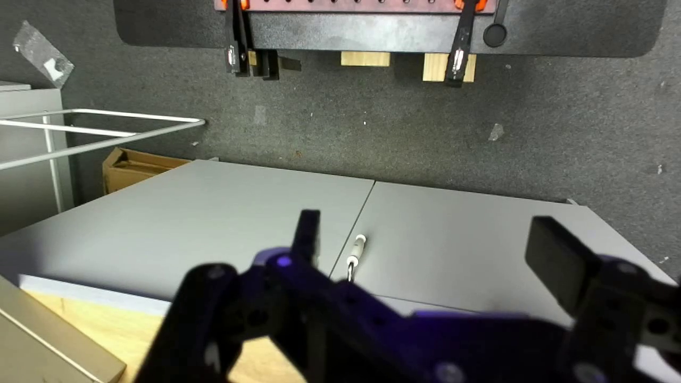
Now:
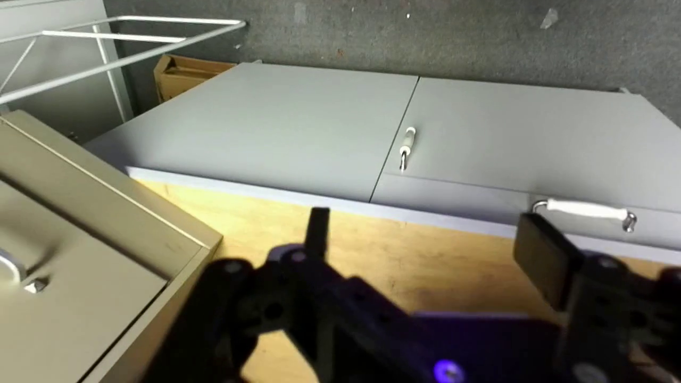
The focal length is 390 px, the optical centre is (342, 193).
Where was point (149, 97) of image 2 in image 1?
[93, 190]
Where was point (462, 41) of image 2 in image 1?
[416, 148]
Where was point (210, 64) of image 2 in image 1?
[164, 159]
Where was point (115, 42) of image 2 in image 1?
[66, 135]
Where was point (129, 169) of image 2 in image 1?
[22, 278]
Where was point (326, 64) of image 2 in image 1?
[284, 164]
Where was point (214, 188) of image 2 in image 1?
[121, 304]
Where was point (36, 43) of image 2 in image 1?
out of view
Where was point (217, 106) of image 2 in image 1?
[157, 204]
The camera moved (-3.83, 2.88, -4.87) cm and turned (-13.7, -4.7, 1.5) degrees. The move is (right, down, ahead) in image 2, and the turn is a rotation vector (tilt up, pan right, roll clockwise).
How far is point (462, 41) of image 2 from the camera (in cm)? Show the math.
Match in image 1: (416, 148)
Lens distortion: small
With the camera's turn undone = (416, 148) rotated by (13.7, 4.7, -1.5) degrees = (453, 44)
Shift in x = 453 - 462 = -9 px, too small to triangulate
Depth by eye: about 101.4 cm
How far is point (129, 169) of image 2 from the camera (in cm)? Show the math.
Match in image 1: (22, 278)
Lens distortion: small
With the camera's turn undone = (22, 278) rotated by (13.7, 4.7, -1.5) degrees = (80, 188)
Shift in x = 80 - 129 = -49 px
Pixels from centre = 80 - 342 = -262 px
Depth = (focal length * move right - pixels from centre * move ahead) / shift = (390 * (-3.83) - (-262) * (-4.87)) / (-49) = (-1493.7 - 1275.94) / (-49) = -2769.64 / (-49) = 56.5 cm
